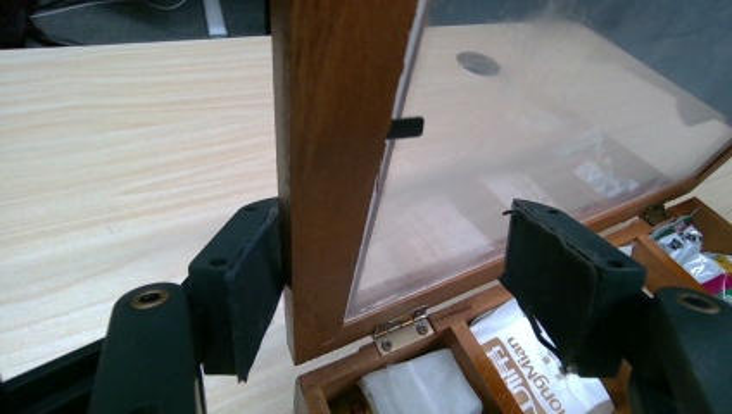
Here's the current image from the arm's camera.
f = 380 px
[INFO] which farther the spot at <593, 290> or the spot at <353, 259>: the spot at <353, 259>
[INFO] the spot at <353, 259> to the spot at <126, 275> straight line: 15.8 cm
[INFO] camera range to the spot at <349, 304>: 11.5 cm
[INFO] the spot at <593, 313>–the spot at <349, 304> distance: 6.8 cm
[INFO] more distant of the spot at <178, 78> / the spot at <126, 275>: the spot at <178, 78>
